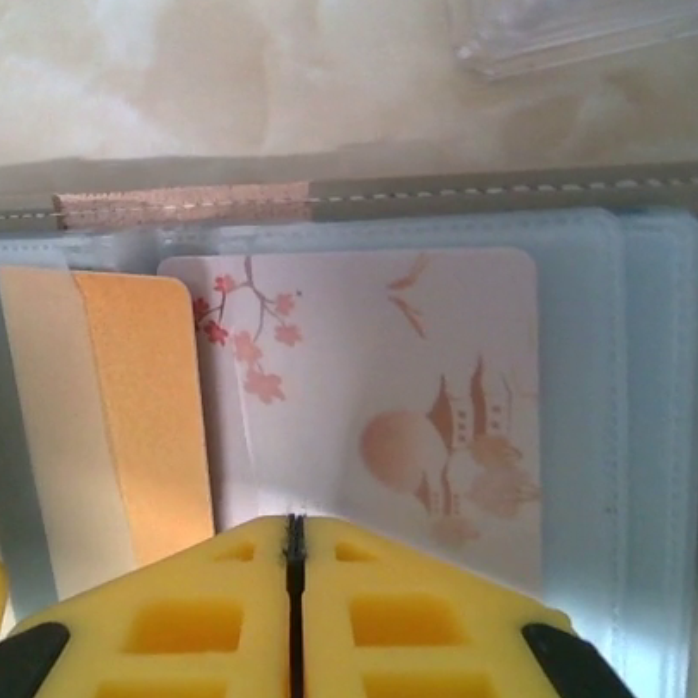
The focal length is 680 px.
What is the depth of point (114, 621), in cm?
6.4
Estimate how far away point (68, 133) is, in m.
0.116
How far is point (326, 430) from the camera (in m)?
0.093
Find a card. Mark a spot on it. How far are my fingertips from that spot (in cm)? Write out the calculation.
Where the fingertips would meet: pixel (299, 551), depth ≈ 9.3 cm
Card: pixel (373, 374), depth ≈ 8.8 cm
Forward = object depth − fingertip depth = 8.8 − 9.3 = -0.5 cm
Right of the fingertips ≈ 1.0 cm
Down from the fingertips ≈ -2.5 cm
Total distance = √(forward² + right² + down²) = √((-0.5)² + 1.0² + (-2.5)²) = 2.7 cm
